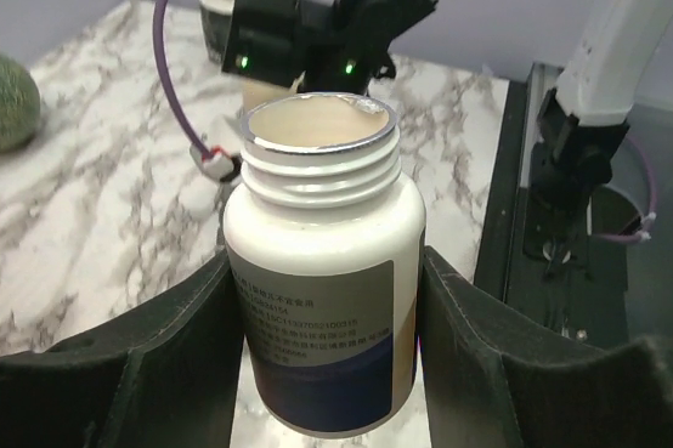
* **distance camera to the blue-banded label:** 10.7 centimeters
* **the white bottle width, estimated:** 4.4 centimeters
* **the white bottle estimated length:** 8.8 centimeters
